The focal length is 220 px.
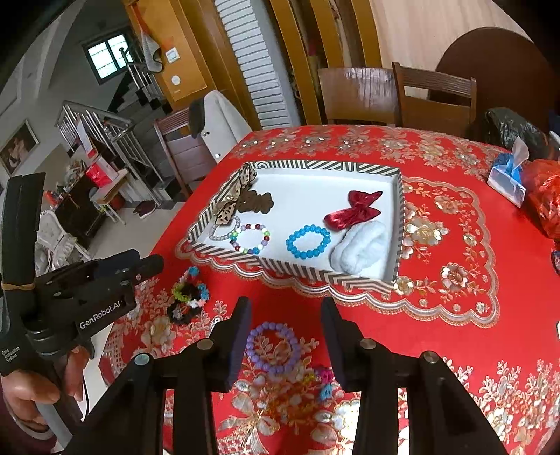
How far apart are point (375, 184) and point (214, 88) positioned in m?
1.029

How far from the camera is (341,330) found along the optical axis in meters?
0.089

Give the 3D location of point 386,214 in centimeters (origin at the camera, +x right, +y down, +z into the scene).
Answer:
(16.7, -5.5, 31.6)

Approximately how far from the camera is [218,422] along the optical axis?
0.196 meters

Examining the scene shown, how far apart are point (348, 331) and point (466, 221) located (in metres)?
0.346

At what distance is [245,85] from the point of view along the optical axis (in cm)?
90.9

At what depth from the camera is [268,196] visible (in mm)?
385

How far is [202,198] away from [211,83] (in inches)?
33.09

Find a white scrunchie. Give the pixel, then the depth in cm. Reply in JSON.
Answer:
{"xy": [360, 249], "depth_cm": 24.7}

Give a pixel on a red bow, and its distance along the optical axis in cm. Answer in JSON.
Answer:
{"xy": [353, 212], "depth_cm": 30.1}

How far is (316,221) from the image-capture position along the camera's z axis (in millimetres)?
343

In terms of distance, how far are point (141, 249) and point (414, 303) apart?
2.114 meters

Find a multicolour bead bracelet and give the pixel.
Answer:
[250, 239]

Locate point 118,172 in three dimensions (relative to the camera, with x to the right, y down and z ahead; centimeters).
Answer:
(-200.5, -93.1, 195.2)

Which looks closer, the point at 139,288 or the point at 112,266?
the point at 112,266

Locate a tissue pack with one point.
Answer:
(507, 175)

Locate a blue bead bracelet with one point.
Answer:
(307, 242)

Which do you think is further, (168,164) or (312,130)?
(168,164)

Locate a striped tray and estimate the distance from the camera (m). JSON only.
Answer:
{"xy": [349, 280], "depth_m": 0.245}

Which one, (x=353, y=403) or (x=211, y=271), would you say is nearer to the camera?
(x=353, y=403)

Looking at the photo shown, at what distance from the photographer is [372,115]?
78.9 cm

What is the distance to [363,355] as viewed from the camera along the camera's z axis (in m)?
0.073

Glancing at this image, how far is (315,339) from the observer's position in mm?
239
